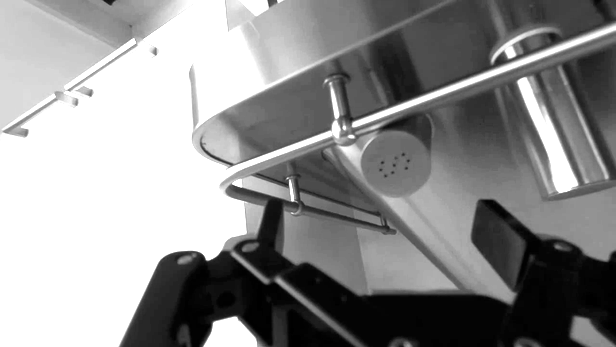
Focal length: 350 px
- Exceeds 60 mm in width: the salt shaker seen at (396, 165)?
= No.
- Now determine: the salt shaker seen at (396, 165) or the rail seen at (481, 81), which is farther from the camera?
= salt shaker
